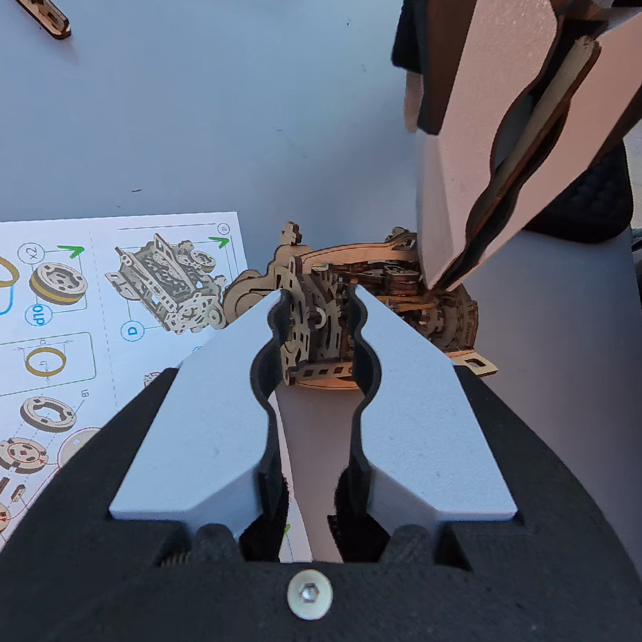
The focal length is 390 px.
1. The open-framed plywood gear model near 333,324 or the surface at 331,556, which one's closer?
The open-framed plywood gear model near 333,324.
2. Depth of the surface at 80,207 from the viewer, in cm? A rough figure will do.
18 centimeters.
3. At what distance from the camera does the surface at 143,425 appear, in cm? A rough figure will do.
8 centimeters.
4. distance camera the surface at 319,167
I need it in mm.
237 millimeters.
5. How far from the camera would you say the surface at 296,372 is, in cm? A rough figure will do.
15 centimeters.
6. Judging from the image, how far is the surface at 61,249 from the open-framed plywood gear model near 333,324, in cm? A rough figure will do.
13 centimeters.
